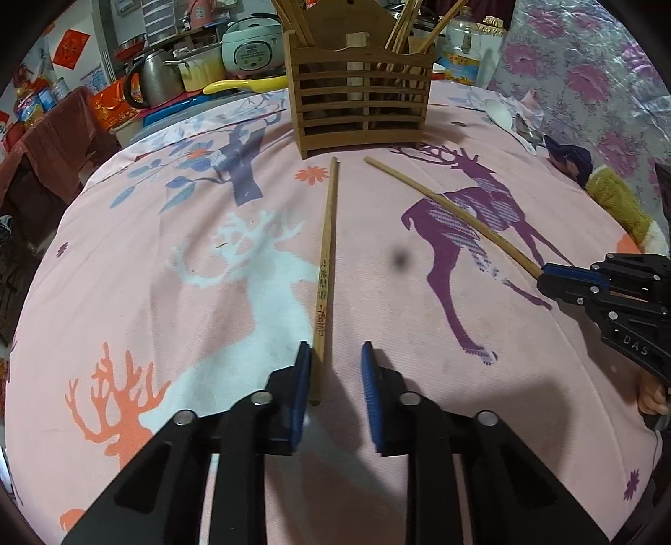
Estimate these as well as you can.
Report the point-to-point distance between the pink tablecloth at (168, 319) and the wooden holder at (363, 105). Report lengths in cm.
24.7
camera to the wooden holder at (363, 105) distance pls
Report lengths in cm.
20.7
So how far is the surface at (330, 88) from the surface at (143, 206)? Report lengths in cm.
21.5
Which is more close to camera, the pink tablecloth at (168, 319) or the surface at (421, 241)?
pink tablecloth at (168, 319)
